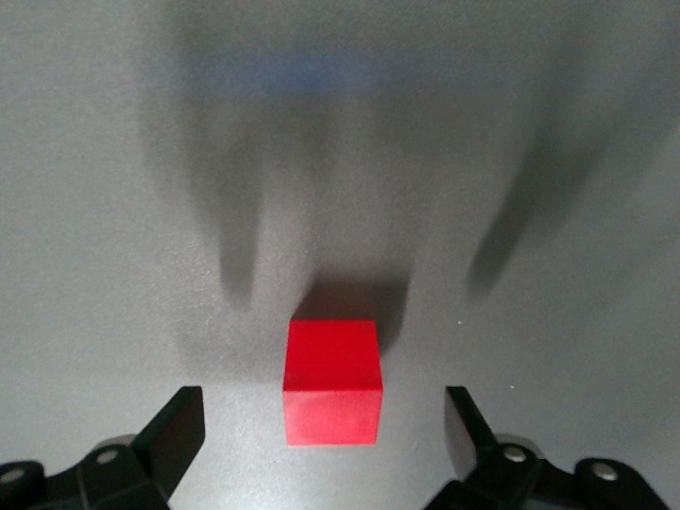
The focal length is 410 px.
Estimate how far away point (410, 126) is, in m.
0.126
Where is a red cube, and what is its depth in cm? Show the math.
Pixel: (332, 376)
Edge pixels: (333, 321), (333, 444)
Apparent size = 444 - 321 = 123 px
Actual size ≈ 4.7 cm
Distance from the camera = focal length × actual size / apparent size = 410 × 4.7 / 123 = 15.7 cm
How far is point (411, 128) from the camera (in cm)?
12.6
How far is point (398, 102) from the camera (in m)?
0.121
